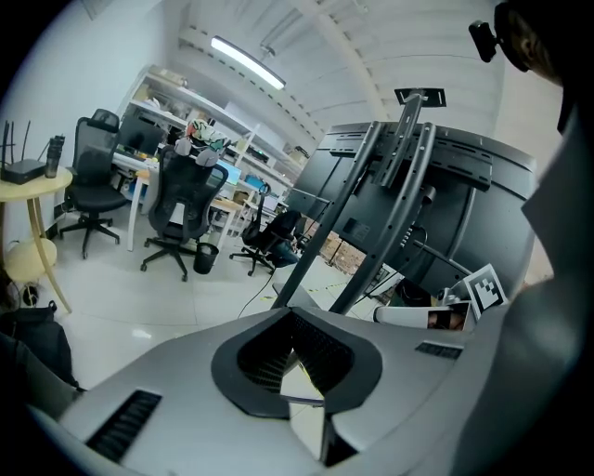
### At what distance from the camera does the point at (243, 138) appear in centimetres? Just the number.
198.8

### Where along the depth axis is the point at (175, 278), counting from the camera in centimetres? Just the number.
99.3

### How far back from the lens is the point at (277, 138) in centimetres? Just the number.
295.2

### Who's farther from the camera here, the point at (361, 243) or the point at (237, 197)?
point at (237, 197)

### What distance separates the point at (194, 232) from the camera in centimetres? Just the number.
98.3

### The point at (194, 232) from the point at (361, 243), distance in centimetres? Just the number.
116.5

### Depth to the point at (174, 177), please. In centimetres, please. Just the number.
76.9

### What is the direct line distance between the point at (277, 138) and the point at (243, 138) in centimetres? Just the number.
128.8

